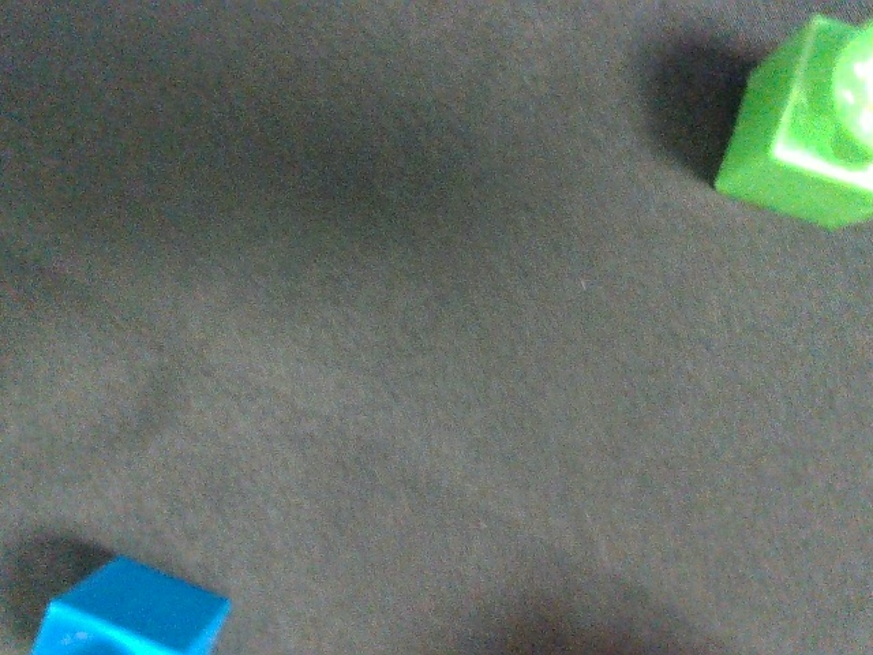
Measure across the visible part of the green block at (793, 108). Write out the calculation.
Physical size ≈ 4.3 cm
Endpoints: (793, 37), (793, 216)
Size in the image = 216 - 37 = 179 px
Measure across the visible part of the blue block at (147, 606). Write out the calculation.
Physical size ≈ 4.4 cm
Endpoints: (49, 606), (229, 606)
Size in the image = 229 - 49 = 180 px
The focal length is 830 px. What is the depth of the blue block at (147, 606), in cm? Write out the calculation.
Depth = focal length × physical size / size in the image = 830 × 4.4 / 180 = 20.3 cm
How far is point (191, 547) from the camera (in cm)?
21.2
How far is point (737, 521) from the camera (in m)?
0.21
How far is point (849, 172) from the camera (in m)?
0.17
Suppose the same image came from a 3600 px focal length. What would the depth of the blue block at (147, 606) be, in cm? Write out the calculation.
Depth = focal length × physical size / size in the image = 3600 × 4.4 / 180 = 88.0 cm
